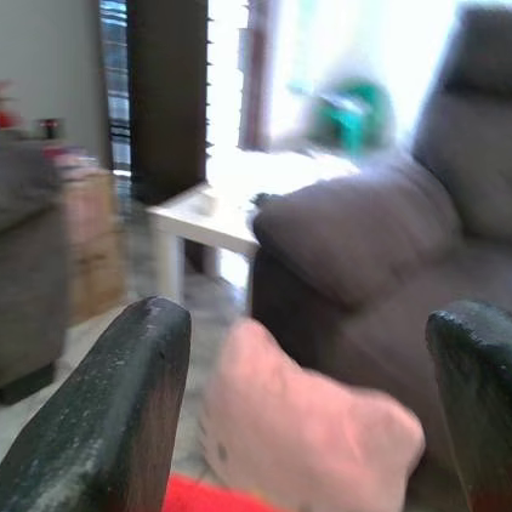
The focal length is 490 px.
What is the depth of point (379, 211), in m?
0.901
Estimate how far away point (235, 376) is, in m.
0.870
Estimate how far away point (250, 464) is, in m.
0.865
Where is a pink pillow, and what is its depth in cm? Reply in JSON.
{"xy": [328, 449], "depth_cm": 77.5}
